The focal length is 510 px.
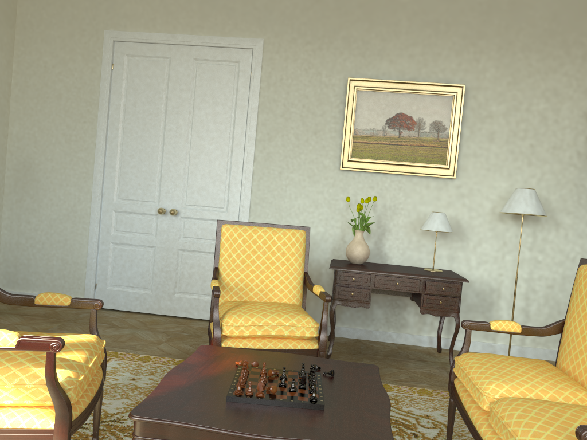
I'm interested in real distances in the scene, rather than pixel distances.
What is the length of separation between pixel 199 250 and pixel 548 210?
3.35 meters

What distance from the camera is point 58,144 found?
5186mm

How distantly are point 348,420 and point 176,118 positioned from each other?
3.95 meters

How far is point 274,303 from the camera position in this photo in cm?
329

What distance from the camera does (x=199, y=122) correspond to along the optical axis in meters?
5.05

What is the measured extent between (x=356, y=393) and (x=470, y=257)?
3112 mm

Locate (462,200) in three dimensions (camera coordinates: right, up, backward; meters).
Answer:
(1.59, 0.18, -4.80)

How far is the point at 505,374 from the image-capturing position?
2215mm

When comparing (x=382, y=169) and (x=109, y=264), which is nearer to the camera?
(x=382, y=169)

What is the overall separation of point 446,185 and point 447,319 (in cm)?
128

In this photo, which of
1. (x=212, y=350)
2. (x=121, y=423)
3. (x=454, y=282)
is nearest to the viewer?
(x=212, y=350)

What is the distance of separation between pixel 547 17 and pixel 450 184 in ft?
5.80

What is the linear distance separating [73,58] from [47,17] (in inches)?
19.7

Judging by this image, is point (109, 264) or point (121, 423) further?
point (109, 264)

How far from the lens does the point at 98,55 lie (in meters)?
5.12

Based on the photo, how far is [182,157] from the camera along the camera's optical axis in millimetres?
5069

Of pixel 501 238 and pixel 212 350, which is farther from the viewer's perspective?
pixel 501 238

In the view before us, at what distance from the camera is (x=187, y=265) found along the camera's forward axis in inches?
201

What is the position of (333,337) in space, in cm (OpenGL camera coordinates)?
(33, -97, -419)

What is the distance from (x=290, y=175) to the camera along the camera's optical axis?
16.3 ft

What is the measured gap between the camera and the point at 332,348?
449 centimetres

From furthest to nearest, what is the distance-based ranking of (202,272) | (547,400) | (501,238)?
1. (202,272)
2. (501,238)
3. (547,400)

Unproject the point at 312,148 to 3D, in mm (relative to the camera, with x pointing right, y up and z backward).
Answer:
(186, 697, -4927)
